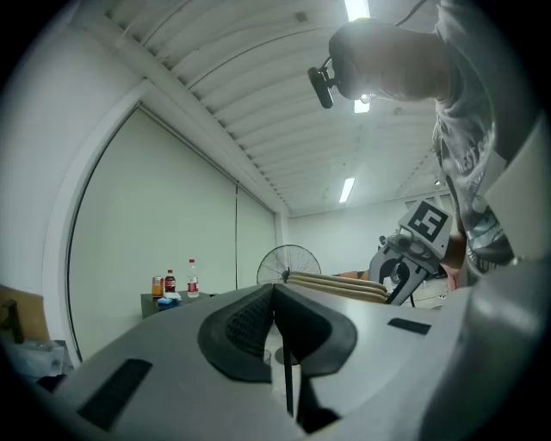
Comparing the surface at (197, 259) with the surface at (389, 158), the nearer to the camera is the surface at (197, 259).
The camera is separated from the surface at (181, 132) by 3.7 ft.
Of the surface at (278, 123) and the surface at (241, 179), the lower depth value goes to the surface at (278, 123).
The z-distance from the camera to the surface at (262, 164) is 7.3 ft.
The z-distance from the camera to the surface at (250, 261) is 6.9 ft.
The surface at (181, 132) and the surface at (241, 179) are 3.8 ft apart.
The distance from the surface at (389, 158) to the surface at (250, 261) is 10.8 ft.
